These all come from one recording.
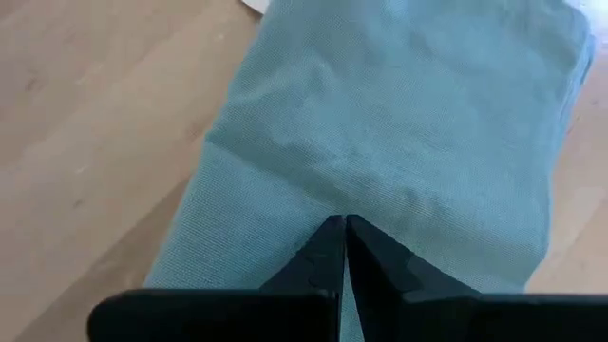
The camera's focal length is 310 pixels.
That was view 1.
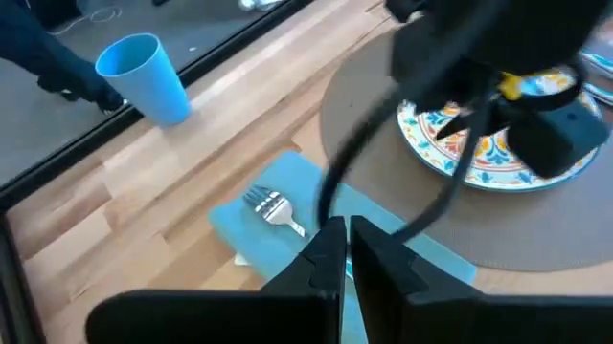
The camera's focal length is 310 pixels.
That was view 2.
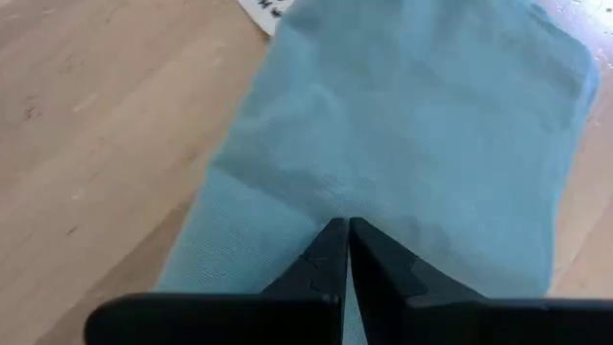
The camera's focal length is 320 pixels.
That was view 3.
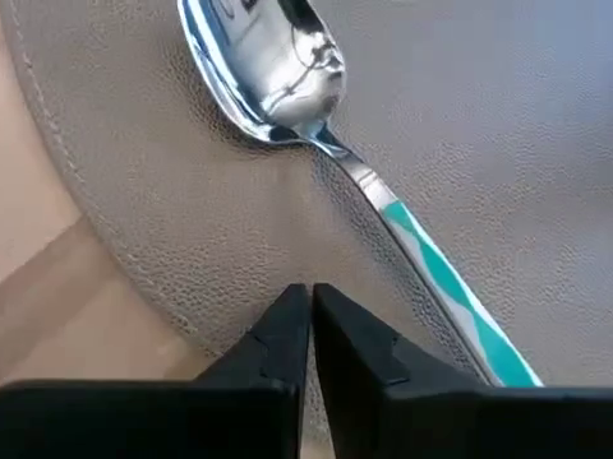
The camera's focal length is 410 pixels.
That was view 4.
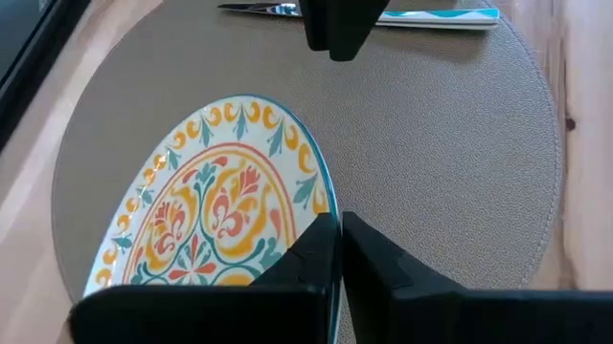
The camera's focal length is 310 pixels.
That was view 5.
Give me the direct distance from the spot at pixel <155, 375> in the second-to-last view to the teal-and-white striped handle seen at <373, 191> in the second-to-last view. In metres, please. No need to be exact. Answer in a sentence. A string stretched from the spot at pixel <155, 375> in the second-to-last view to the teal-and-white striped handle seen at <373, 191> in the second-to-last view would measure 0.08m.
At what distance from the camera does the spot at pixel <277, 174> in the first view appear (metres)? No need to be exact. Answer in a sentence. Relative to the camera, the spot at pixel <277, 174> in the first view sits at a depth of 0.11m.
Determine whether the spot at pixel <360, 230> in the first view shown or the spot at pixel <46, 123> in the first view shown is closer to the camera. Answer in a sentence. Of the spot at pixel <360, 230> in the first view shown and the spot at pixel <46, 123> in the first view shown, the shallower in depth is the spot at pixel <360, 230> in the first view shown.
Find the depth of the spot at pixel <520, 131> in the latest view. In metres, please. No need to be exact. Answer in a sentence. The camera is separated from the spot at pixel <520, 131> in the latest view by 0.20m.
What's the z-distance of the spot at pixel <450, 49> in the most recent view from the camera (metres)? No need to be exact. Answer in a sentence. The spot at pixel <450, 49> in the most recent view sits 0.24m from the camera.
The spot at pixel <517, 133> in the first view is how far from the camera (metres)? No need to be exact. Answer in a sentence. The estimated depth of the spot at pixel <517, 133> in the first view from the camera is 0.13m.
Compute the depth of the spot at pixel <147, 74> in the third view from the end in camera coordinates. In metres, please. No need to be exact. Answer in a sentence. The camera is separated from the spot at pixel <147, 74> in the third view from the end by 0.12m.
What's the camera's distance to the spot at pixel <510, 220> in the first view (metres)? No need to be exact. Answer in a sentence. The spot at pixel <510, 220> in the first view appears at a camera distance of 0.12m.
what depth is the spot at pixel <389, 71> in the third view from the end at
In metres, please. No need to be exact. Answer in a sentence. Seen from the camera, the spot at pixel <389, 71> in the third view from the end lies at a depth of 0.13m.
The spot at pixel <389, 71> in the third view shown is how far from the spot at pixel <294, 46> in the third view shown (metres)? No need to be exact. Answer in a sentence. The Euclidean distance from the spot at pixel <294, 46> in the third view shown to the spot at pixel <389, 71> in the third view shown measures 0.04m.
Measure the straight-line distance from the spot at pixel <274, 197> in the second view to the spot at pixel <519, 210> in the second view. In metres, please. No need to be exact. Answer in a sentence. From the spot at pixel <274, 197> in the second view to the spot at pixel <519, 210> in the second view it is 0.24m.
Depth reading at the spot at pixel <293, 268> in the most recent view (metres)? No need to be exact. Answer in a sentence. The distance between the lens and the spot at pixel <293, 268> in the most recent view is 0.07m.
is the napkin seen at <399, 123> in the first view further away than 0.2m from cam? No.
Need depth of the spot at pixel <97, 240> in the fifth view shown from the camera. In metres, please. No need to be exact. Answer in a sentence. The camera is separated from the spot at pixel <97, 240> in the fifth view shown by 0.24m.
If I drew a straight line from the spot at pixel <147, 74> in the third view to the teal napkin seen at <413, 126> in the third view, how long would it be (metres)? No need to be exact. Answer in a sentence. The segment joining the spot at pixel <147, 74> in the third view and the teal napkin seen at <413, 126> in the third view has a length of 0.11m.
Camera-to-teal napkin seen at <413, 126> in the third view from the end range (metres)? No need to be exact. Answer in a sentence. The distance from the camera to the teal napkin seen at <413, 126> in the third view from the end is 0.13m.
